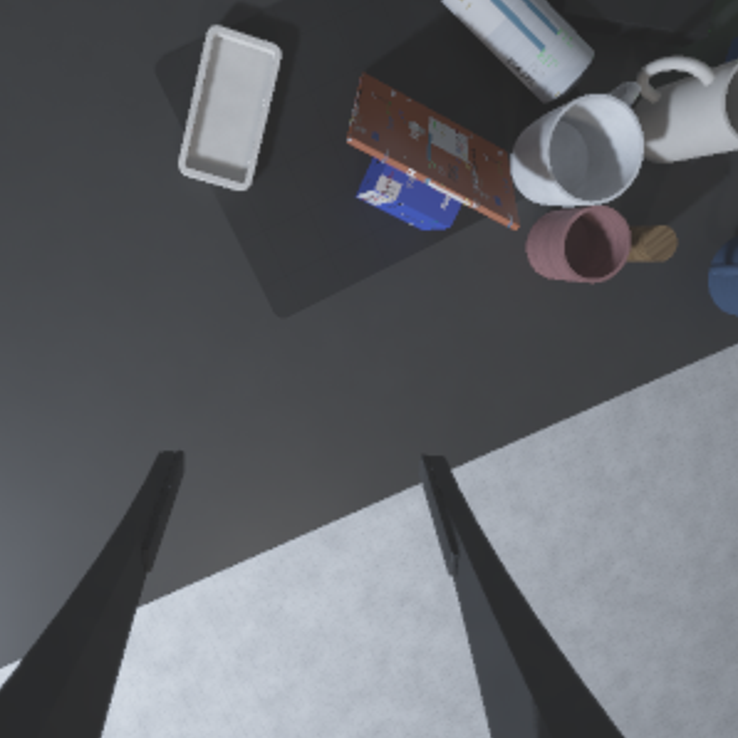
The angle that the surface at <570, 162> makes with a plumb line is 90 degrees.
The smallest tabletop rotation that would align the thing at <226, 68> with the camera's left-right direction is 74 degrees.
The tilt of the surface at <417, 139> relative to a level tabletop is 52 degrees.
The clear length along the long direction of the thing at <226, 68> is 109 mm.
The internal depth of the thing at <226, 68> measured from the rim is 9 mm.
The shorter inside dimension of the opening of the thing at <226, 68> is 51 mm.
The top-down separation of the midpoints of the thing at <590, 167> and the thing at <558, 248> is 77 mm.
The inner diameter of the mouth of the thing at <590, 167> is 81 mm.
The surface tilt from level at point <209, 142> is 0 degrees.
